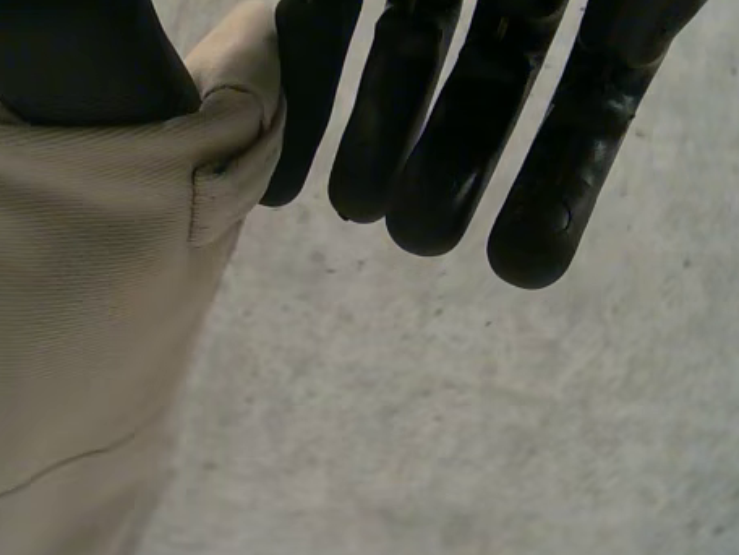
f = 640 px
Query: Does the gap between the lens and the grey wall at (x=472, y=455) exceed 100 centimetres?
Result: No
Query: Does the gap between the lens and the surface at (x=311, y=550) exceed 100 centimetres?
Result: No
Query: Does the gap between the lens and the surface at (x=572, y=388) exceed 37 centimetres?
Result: Yes
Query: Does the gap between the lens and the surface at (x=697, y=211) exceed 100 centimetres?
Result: No
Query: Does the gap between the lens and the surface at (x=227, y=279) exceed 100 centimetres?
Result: No
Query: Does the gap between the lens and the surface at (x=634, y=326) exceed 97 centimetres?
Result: No
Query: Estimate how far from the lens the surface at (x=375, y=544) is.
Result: 64 centimetres
